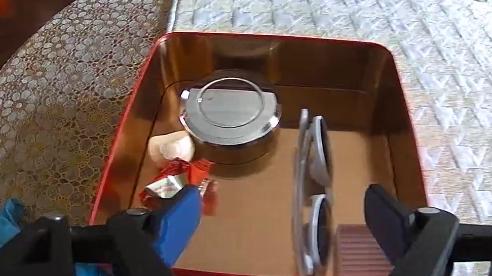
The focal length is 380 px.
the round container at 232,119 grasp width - 7.1 centimeters
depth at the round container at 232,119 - 26.9 centimeters
